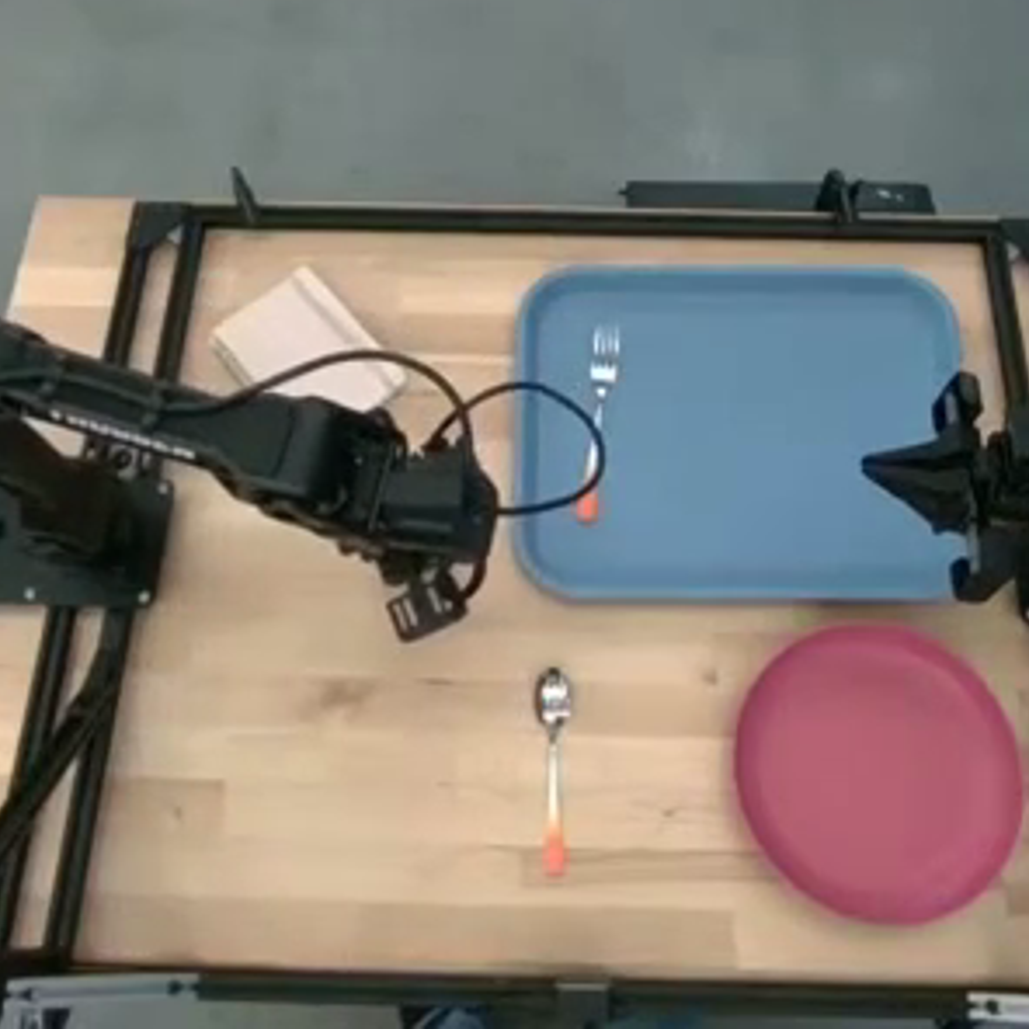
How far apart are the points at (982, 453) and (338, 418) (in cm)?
49.9
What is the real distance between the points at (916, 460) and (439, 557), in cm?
37.7
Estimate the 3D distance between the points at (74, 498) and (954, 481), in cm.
69.2
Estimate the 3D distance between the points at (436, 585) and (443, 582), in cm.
0.6
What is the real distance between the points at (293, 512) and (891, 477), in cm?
44.9
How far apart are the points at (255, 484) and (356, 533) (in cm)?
7.1
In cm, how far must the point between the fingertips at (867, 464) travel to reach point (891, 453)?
2.0
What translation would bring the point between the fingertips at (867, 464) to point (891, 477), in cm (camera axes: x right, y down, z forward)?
1.6, 1.0, -1.0
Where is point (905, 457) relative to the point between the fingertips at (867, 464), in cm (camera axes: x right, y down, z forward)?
2.9, -0.6, -0.3
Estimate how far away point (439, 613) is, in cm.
82.5
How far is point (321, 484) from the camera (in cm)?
68.8
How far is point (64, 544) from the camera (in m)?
0.915
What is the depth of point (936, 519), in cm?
86.5
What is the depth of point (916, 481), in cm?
84.5
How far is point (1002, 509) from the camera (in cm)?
84.6
